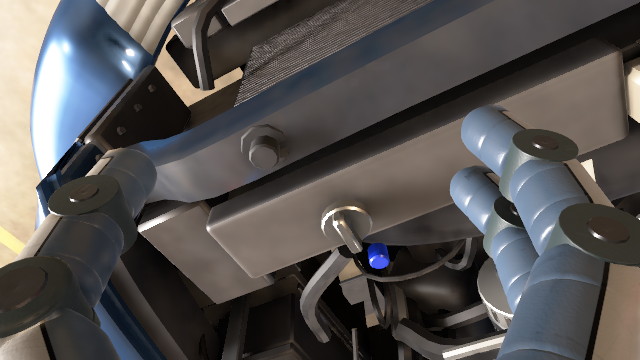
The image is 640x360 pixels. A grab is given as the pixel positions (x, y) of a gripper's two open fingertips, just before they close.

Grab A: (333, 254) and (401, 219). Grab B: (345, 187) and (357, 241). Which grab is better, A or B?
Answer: B

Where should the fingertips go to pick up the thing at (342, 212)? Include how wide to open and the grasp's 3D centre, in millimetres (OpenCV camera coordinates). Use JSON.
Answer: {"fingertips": [[310, 221], [379, 213]], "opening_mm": 72, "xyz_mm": [26, 38, 431]}

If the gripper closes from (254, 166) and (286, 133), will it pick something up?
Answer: Yes

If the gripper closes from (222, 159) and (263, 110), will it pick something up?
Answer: No

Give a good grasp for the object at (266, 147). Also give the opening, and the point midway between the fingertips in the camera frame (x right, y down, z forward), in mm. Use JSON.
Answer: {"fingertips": [[253, 173], [282, 121]], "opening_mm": 65, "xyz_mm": [-48, -29, 384]}

